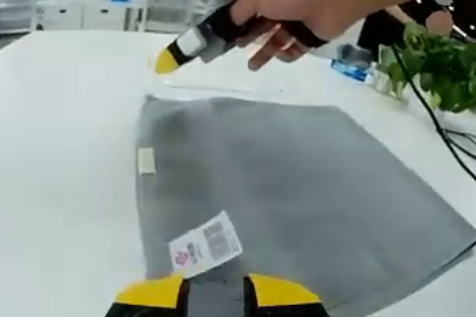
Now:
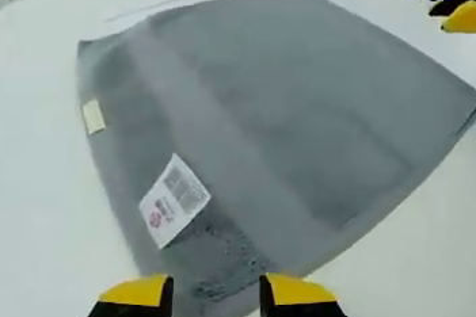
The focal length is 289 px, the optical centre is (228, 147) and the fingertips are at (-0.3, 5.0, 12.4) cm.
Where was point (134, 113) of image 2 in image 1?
[182, 171]
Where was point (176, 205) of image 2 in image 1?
[207, 251]
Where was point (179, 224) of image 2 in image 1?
[204, 266]
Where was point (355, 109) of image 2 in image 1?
[367, 223]
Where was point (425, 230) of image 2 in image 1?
out of view
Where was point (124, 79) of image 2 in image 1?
[179, 140]
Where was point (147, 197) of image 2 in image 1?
[179, 239]
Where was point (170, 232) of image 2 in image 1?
[192, 270]
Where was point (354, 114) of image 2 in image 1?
[364, 227]
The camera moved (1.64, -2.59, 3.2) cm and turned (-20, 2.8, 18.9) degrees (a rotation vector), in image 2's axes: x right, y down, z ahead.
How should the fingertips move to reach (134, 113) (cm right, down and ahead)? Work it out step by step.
Same point in image 1: (182, 171)
Lens distortion: too large to triangulate
Estimated depth ≈ 23.3 cm
Right of the camera ≈ -7.9 cm
Down from the camera ≈ -2.9 cm
Offset = (right, down, depth) - fingertips = (-7.9, -2.9, 23.3) - (-0.3, 5.0, 12.4) = (-7.6, -7.9, 10.9) cm
Would the fingertips close on that exact spot? no
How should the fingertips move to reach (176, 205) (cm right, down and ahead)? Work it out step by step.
Same point in image 1: (207, 251)
Lens distortion: small
Corrected for the turn = (207, 251) rotated by (20, -2.8, -18.9) degrees = (211, 151)
Parallax in y = 151 - 205 = -54 px
Pixels from centre = 151 - 147 = 4 px
Depth = (focal length · move down - pixels from centre · move ahead) / parallax = (289 · (-2.59) - 4 · 3.2) / (-54) = (-748.51 - 12.8) / (-54) = -761.31 / (-54) = 14.1 cm
Right of the camera = (x - centre x) · depth / focal length = (176 - 228) · 14.1 / 289 = -2.5 cm
Down from the camera = (y - centre y) · depth / focal length = (205 - 147) · 14.1 / 289 = 2.8 cm
Offset = (right, down, depth) - fingertips = (-2.5, 2.8, 14.1) - (-0.3, 5.0, 12.4) = (-2.2, -2.2, 1.7) cm
Would the fingertips close on that exact spot? no
